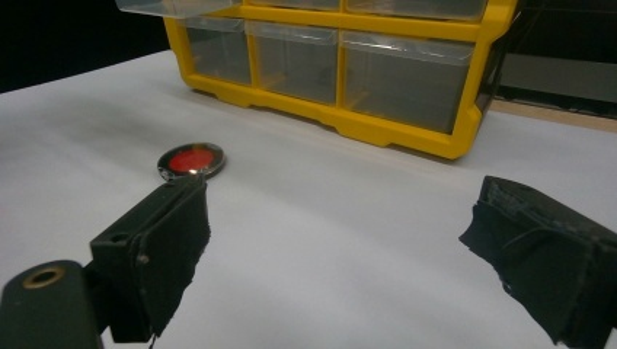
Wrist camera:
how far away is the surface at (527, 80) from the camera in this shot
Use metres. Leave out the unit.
1.031
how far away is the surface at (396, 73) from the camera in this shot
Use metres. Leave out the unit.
0.289
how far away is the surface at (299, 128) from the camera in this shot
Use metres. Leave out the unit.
0.361
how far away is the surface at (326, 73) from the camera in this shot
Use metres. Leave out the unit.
0.331
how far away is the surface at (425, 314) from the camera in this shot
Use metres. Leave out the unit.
0.174
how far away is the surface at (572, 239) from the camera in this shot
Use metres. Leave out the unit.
0.063
